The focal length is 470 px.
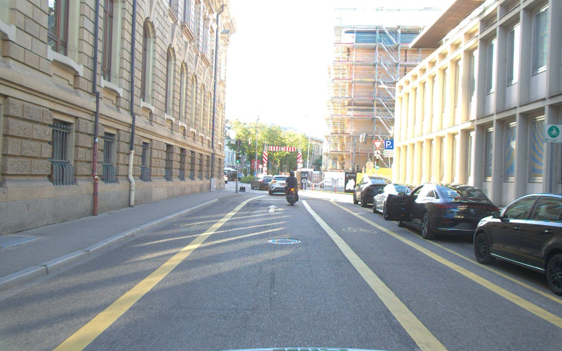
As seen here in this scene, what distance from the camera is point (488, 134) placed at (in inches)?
834

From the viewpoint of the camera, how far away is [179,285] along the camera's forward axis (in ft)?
22.5

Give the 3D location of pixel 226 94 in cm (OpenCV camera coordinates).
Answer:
(-542, -680, 4315)

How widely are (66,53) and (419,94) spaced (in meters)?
23.4

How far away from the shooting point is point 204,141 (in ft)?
115

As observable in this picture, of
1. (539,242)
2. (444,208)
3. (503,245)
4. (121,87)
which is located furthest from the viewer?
(121,87)

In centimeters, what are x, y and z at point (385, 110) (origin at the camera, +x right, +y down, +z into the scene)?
(1196, -707, 5646)

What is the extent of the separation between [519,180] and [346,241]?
974 cm

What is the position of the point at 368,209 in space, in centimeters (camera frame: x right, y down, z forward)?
(401, 173, 2302)

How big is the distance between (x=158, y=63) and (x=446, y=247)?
15.7 meters

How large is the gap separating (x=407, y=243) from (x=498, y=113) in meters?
10.5

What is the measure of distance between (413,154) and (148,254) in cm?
2676

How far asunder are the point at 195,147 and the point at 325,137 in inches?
1173

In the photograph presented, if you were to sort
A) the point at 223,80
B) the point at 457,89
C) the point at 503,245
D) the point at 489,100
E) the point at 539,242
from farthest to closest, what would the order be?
the point at 223,80, the point at 457,89, the point at 489,100, the point at 503,245, the point at 539,242

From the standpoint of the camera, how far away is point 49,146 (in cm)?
1151

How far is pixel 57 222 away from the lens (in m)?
11.9

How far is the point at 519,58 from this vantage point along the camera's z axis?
17691 mm

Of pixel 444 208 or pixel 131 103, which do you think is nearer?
pixel 444 208

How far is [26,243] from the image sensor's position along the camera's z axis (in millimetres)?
9091

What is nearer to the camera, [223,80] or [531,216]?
[531,216]

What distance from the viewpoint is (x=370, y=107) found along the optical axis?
185ft

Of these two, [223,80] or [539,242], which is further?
[223,80]

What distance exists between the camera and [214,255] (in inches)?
356
